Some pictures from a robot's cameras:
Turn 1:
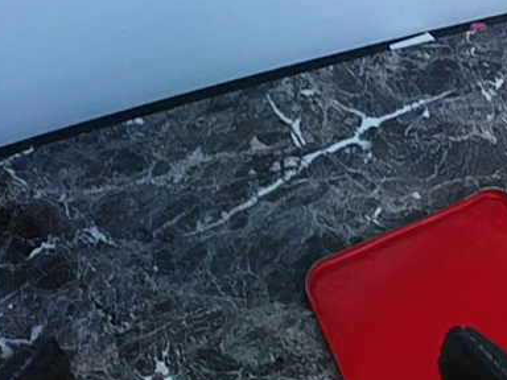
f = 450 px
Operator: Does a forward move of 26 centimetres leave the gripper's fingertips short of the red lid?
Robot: no
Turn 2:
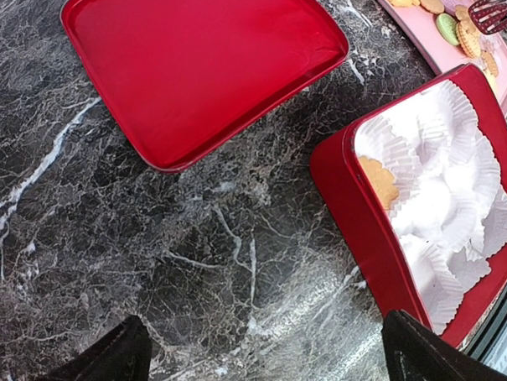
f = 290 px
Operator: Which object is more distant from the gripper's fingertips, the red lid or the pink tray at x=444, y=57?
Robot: pink tray
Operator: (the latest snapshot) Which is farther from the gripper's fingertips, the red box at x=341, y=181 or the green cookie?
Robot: green cookie
